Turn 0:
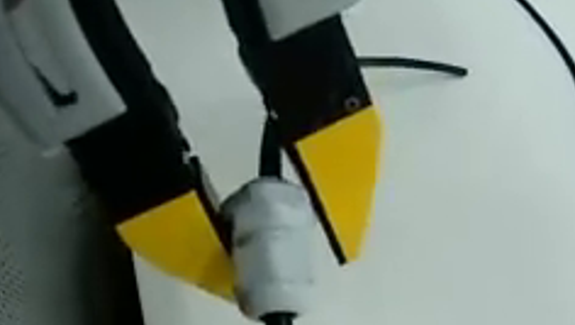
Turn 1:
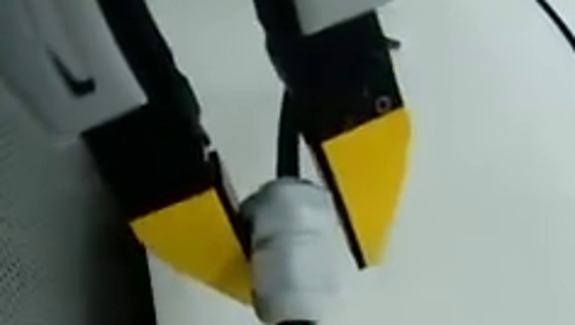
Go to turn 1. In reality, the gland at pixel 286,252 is 0.021 meters wide.
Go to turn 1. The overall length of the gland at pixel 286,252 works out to 0.033 meters.
